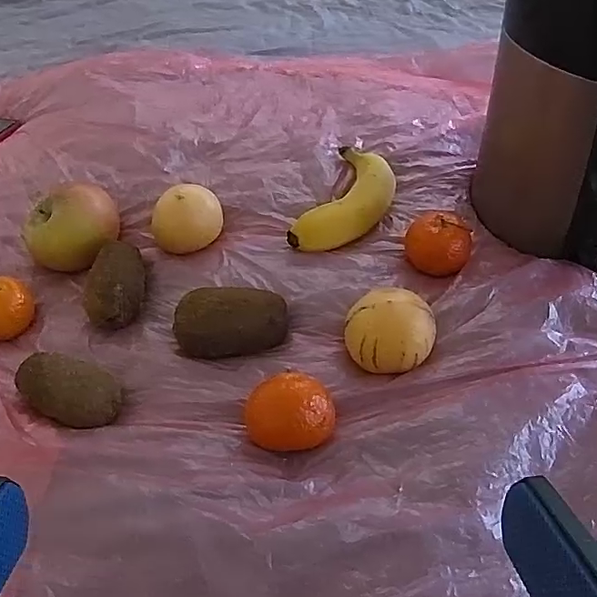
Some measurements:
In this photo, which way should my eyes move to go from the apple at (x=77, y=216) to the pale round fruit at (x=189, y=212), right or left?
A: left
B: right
B: right
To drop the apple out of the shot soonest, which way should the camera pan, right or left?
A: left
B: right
B: right
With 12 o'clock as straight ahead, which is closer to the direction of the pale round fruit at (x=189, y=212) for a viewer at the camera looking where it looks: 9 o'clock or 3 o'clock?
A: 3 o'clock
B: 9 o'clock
B: 9 o'clock
